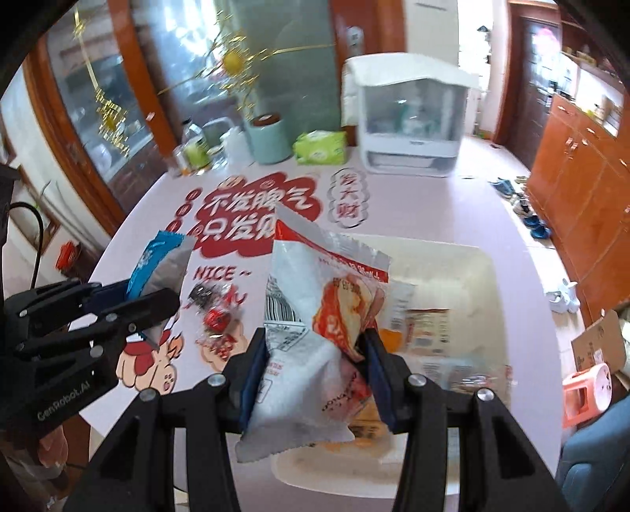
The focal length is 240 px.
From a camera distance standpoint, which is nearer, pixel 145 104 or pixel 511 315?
pixel 511 315

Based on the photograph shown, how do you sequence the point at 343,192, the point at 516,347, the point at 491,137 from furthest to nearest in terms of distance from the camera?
the point at 491,137
the point at 343,192
the point at 516,347

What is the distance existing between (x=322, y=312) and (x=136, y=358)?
437 millimetres

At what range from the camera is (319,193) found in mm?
520

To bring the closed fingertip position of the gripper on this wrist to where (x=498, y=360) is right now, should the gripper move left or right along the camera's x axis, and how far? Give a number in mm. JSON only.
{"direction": "right", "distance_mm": 212}

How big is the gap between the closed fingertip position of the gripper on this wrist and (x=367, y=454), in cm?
19.1

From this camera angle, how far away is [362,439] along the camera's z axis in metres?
0.21

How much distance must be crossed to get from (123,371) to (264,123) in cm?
66.6

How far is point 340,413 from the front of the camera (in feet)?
0.29

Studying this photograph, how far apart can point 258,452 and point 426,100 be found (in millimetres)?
582

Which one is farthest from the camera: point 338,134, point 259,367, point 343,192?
point 338,134

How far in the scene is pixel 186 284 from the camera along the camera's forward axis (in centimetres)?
41.9

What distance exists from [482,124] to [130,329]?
3.50 m

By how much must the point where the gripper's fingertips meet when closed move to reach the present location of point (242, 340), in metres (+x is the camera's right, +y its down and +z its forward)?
(-0.111, 0.068, 0.211)

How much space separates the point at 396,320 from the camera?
30.8cm

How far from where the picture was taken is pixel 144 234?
0.54 meters

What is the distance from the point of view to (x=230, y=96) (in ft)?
1.81

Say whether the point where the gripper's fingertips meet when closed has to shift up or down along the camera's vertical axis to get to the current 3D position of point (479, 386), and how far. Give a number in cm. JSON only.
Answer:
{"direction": "down", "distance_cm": 9.3}

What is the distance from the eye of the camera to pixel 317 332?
0.309ft

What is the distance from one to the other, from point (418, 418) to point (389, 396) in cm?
1.5

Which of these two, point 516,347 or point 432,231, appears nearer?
point 516,347

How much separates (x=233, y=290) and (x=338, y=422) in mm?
345

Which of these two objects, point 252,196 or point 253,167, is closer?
point 252,196

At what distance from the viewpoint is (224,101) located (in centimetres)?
56.2

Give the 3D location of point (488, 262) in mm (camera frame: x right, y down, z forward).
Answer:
(240, -12, 273)

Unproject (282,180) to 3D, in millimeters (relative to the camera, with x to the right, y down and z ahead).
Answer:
(-84, -227, 572)

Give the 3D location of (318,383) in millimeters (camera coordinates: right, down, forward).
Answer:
(1, 42, 83)
